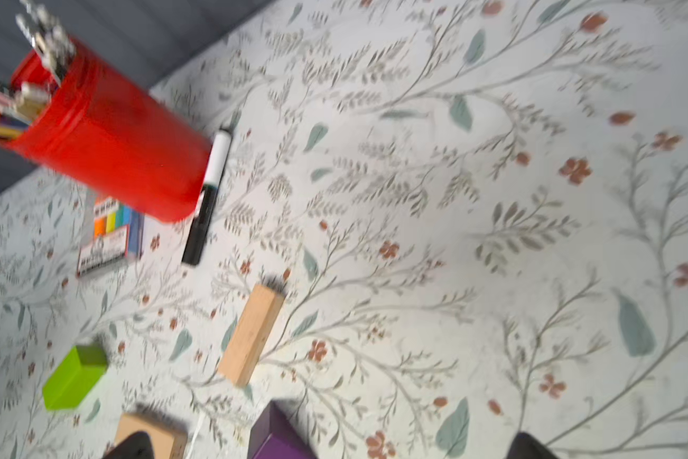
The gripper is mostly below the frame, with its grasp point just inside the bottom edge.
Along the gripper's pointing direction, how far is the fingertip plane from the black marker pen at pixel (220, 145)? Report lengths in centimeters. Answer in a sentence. The black marker pen at pixel (220, 145) lies ahead of the gripper tips, along the gripper axis, by 32.1 cm.
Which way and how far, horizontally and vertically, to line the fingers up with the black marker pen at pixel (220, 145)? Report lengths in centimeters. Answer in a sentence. To aim the arm at the black marker pen at pixel (220, 145), jog it 11.3 cm to the left and 1.0 cm up.
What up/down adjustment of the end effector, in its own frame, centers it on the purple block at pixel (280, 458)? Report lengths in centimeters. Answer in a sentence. Viewed through the wrist-mounted camera, the purple block at pixel (280, 458) is displaced vertically from the gripper's boresight by 14.0 cm down.
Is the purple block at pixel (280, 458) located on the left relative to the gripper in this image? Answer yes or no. yes
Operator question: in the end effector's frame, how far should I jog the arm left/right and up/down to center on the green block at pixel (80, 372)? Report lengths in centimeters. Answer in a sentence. It's 25.1 cm to the left and 17.9 cm down in the gripper's frame.
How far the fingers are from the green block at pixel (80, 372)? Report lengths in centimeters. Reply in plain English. Straight-line range from the fingertips to the green block at pixel (80, 372): 37.3 cm.
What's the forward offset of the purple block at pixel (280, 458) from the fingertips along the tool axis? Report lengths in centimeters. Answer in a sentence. In the gripper's forward direction, the gap from the tips to the purple block at pixel (280, 458) measures 9.5 cm.
